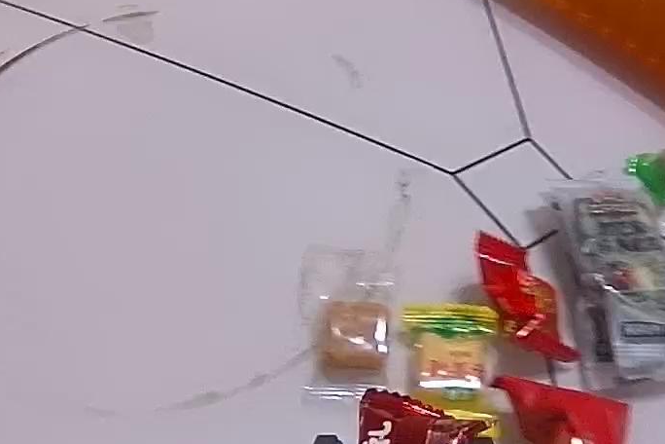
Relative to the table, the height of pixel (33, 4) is 0.000 m.
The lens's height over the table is 0.220 m.
